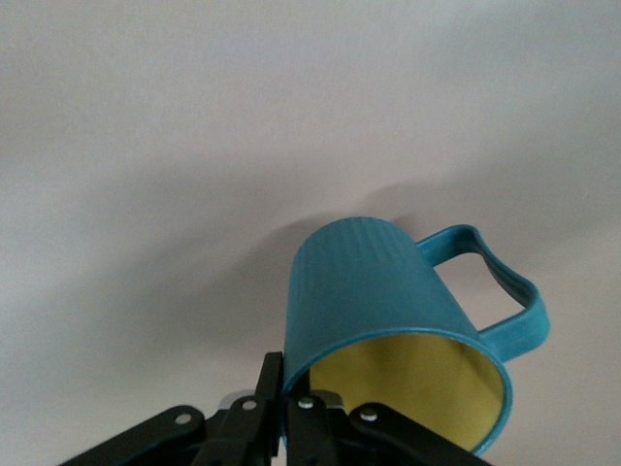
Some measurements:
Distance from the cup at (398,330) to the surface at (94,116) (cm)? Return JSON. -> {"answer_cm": 23.0}
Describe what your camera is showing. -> A blue mug with a yellow inside and a looped handle is tipped over at the black gripper's fingers, against a plain pale background.
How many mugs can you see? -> I can see one mug.
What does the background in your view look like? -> A plain, pale grey surface with soft shadows
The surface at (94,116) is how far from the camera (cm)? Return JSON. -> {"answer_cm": 23.7}
